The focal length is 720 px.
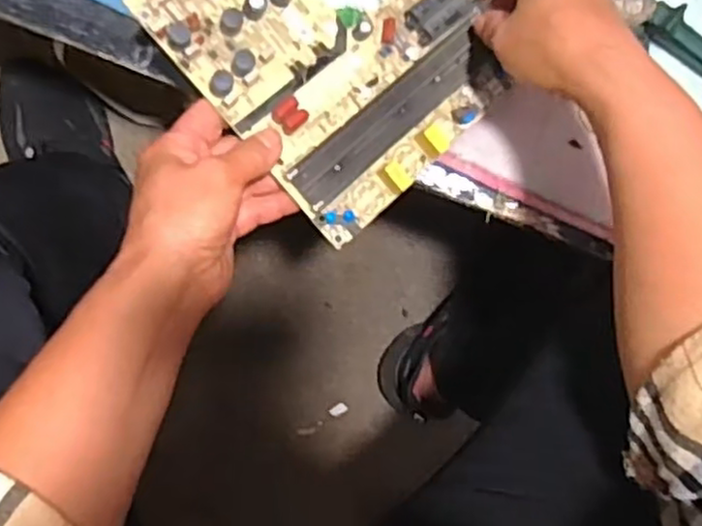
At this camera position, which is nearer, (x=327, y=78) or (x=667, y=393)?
(x=667, y=393)

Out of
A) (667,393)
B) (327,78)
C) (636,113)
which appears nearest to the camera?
(667,393)

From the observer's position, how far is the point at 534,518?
38.9cm

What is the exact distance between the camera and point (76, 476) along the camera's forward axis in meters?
0.317

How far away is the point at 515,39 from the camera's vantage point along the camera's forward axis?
38.0cm

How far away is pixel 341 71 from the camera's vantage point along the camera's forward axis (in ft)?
1.438

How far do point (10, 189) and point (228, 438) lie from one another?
35.5 cm

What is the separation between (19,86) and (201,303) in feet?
1.547

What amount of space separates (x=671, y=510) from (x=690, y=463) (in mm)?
33

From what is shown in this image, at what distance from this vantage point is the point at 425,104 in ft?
1.471

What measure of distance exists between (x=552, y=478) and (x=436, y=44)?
0.870 ft

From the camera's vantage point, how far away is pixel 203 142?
1.330 ft

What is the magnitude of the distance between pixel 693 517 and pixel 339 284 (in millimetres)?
507

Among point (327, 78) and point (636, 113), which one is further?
point (327, 78)

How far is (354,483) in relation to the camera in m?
0.810

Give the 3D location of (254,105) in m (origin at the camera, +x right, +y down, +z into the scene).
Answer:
(-0.057, -0.094, 0.421)

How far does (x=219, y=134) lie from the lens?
1.362 feet

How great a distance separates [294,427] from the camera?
31.21 inches

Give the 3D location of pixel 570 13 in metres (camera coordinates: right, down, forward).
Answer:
(0.111, -0.127, 0.354)

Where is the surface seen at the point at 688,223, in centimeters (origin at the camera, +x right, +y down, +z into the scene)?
(14.5, -1.8, 30.6)

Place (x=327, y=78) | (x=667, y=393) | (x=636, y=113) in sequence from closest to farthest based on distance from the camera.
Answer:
(x=667, y=393) < (x=636, y=113) < (x=327, y=78)

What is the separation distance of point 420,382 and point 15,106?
481 millimetres
